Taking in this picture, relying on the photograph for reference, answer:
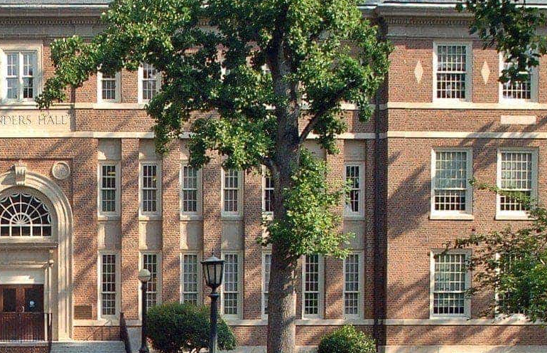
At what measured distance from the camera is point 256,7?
21.8 m

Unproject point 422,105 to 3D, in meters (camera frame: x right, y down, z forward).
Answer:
(4.53, -2.15, 31.68)

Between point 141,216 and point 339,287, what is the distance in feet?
21.6

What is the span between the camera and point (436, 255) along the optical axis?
31.5 metres

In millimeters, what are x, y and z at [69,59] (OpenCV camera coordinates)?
(-4275, -2449, 21766)

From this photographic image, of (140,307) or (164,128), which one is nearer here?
(164,128)

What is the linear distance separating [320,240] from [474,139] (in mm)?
11738

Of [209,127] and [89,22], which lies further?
[89,22]

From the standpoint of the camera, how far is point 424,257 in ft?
103

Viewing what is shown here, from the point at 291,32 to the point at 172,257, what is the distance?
12.5m

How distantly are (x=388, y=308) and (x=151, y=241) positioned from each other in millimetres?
7714

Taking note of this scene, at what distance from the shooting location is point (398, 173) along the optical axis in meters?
31.5

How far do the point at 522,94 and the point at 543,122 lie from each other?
1084mm

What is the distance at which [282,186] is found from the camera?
2328 centimetres

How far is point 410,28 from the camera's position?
31.7m

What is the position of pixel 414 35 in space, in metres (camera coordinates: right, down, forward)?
(4.28, -4.27, 31.70)

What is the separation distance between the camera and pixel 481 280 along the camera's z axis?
29.3m

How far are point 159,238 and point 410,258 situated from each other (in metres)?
7.88

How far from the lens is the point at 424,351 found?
31338 millimetres

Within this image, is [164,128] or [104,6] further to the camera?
[104,6]

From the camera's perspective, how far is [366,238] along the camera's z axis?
32458mm
